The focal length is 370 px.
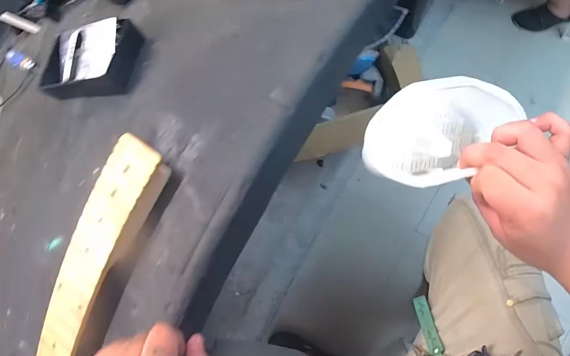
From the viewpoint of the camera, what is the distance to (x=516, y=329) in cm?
37.7

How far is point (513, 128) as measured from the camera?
9.97 inches

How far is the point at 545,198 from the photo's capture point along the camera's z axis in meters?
0.23

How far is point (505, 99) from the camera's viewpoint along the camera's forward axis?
268mm

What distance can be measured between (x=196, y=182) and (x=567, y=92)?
133.6cm

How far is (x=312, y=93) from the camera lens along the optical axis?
1.106 feet

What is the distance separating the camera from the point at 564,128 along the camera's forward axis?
9.32 inches

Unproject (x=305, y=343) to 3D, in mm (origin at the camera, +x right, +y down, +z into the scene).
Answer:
(43, 440, 911)

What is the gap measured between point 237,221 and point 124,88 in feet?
0.66

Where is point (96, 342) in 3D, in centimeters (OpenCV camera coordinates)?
(-19.8, 15.1, 30.6)

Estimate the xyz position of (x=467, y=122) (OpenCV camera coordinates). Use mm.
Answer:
(188, -64, 350)

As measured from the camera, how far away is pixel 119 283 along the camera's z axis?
0.31 meters

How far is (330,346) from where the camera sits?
0.95 metres

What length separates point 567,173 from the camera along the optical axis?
237 millimetres
